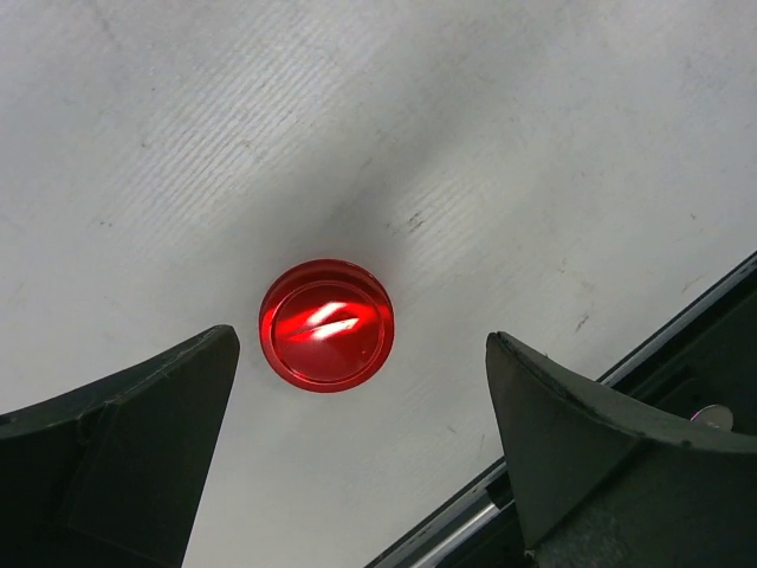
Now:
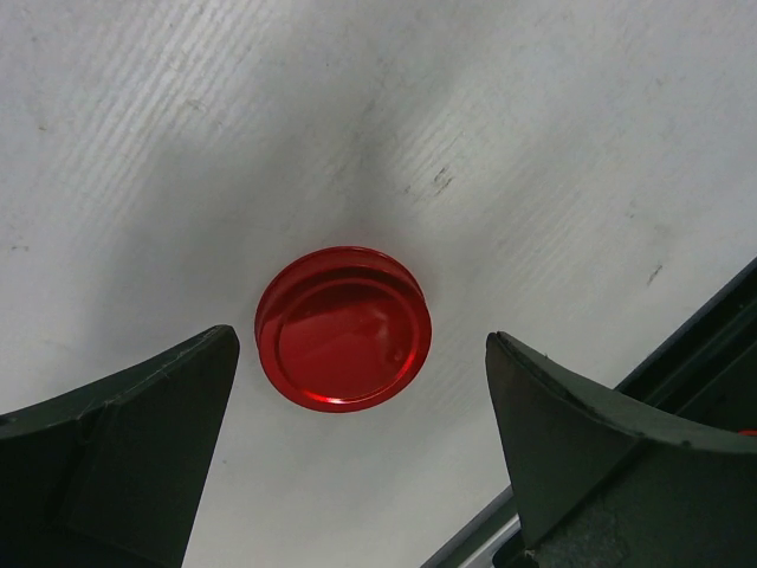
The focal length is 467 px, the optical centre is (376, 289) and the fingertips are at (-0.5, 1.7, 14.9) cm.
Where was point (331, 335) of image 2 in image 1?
[316, 325]
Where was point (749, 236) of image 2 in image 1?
[660, 302]
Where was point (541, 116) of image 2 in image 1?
[493, 186]
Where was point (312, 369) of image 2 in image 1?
[299, 351]
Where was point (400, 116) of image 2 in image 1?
[388, 171]
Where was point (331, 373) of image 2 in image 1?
[313, 356]
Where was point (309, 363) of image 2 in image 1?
[296, 346]
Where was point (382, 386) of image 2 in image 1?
[351, 374]
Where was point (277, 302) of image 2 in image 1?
[279, 293]
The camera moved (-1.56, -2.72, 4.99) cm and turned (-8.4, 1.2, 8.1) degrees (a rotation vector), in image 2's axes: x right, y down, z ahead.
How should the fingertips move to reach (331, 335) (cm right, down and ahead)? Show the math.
Same point in image 1: (316, 325)
Lens distortion: small
Corrected for the turn = (316, 325) rotated by (8.4, -1.2, -8.1) degrees = (307, 265)
Shift in y = 265 − 335 = -70 px
Pixels from centre = 265 − 289 = -24 px
Depth = (focal length × move down − pixels from centre × move ahead) ÷ shift = (467 × (-2.72) − (-24) × 4.99) ÷ (-70) = (-1270.24 − (-119.76)) ÷ (-70) = -1150.48 ÷ (-70) = 16.4 cm
Right of the camera = (x − centre x) × depth ÷ focal length = (331 − 376) × 16.4 ÷ 467 = -1.6 cm
Down from the camera = (y − centre y) × depth ÷ focal length = (335 − 289) × 16.4 ÷ 467 = 1.6 cm
Offset = (right, down, depth) − fingertips = (-1.6, 1.6, 16.4) − (-0.5, 1.7, 14.9) = (-1.1, -0.1, 1.5) cm
Would the fingertips close on that exact spot? maybe
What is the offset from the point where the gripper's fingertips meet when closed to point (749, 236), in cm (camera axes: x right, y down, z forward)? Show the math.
Same point in image 1: (660, 302)
Lens distortion: small
Corrected for the turn = (660, 302) rotated by (8.4, -1.2, -8.1) degrees = (645, 194)
Shift in x = 645 − 749 = -104 px
Pixels from centre = 645 − 376 = 269 px
Depth = (focal length × move right − pixels from centre × move ahead) ÷ shift = (467 × (-1.56) − 269 × 4.99) ÷ (-104) = (-728.52 − 1342.31) ÷ (-104) = -2070.83 ÷ (-104) = 19.9 cm
Right of the camera ≈ 16.2 cm
Down from the camera ≈ -2.3 cm
Offset = (right, down, depth) − fingertips = (16.2, -2.3, 19.9) − (-0.5, 1.7, 14.9) = (16.7, -4.0, 5.0) cm
Would the fingertips close on that exact spot? no
